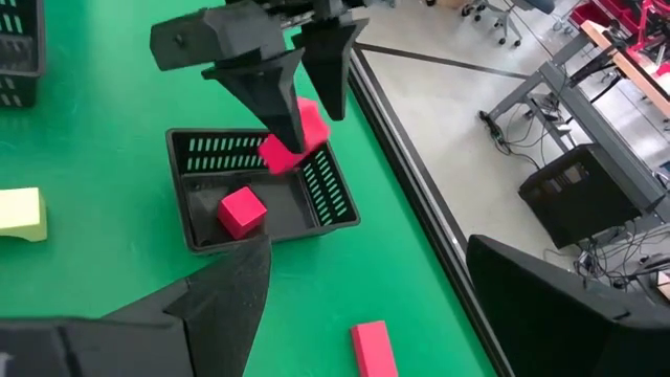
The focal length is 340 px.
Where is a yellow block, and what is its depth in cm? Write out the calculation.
Position in the image: (22, 203)
Opposite edges: (23, 189), (23, 238)
Size in the image = 238 - 189 = 49 px
Actual size ~ 3.2 cm
Distance from the camera = focal length * actual size / size in the image = 340 * 3.2 / 49 = 22.2 cm
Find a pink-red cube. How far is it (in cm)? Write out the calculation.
Position in the image: (243, 211)
Opposite edges: (223, 225), (258, 198)
Size in the image = sqrt((258 - 223)**2 + (225 - 198)**2) = 44 px
Actual size ~ 3.8 cm
Distance from the camera = focal length * actual size / size in the image = 340 * 3.8 / 44 = 29.4 cm
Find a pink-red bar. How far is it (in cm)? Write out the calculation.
Position in the image: (375, 359)
Opposite edges: (356, 355), (390, 347)
Size in the image = sqrt((390 - 356)**2 + (355 - 347)**2) = 35 px
Actual size ~ 3.1 cm
Distance from the camera = focal length * actual size / size in the image = 340 * 3.1 / 35 = 30.1 cm
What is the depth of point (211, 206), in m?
0.31
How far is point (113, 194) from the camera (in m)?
0.27
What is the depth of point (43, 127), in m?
0.28
